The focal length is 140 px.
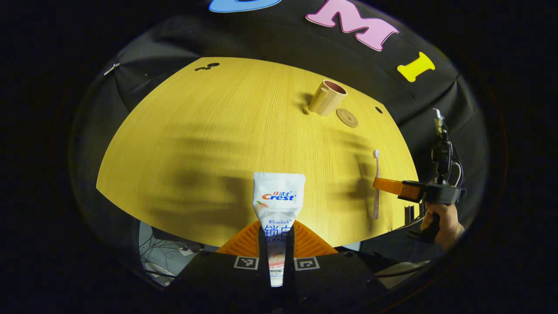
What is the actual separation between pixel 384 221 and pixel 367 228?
0.272 feet

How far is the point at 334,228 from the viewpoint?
233 millimetres

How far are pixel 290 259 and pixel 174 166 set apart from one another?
25.8cm

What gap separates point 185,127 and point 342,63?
688mm

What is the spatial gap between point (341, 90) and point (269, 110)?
228mm

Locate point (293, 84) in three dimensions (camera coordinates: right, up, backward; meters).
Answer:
(0.054, 0.315, -0.436)

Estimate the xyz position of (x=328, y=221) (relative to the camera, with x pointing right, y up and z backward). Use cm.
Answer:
(10.0, -13.6, -23.8)

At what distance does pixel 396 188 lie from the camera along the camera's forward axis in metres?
0.196

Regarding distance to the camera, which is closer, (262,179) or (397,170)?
(262,179)

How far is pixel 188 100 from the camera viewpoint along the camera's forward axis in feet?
0.959

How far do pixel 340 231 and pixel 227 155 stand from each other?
0.944 feet

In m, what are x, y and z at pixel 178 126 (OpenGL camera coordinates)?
(-0.230, 0.090, -0.252)

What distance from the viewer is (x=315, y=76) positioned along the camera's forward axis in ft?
1.737

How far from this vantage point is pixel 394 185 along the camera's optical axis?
0.664ft

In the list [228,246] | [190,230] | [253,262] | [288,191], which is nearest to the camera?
[253,262]

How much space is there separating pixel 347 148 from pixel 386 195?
204 mm

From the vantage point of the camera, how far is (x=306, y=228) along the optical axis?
11.8 cm

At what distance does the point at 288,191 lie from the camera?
0.403 feet

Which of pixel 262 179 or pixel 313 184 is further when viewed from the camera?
pixel 313 184

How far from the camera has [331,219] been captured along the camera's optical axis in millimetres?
241

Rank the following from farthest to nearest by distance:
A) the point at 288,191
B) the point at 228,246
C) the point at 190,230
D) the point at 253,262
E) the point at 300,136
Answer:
the point at 300,136
the point at 190,230
the point at 288,191
the point at 228,246
the point at 253,262

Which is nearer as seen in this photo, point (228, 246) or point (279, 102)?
point (228, 246)

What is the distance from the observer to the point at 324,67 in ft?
1.638
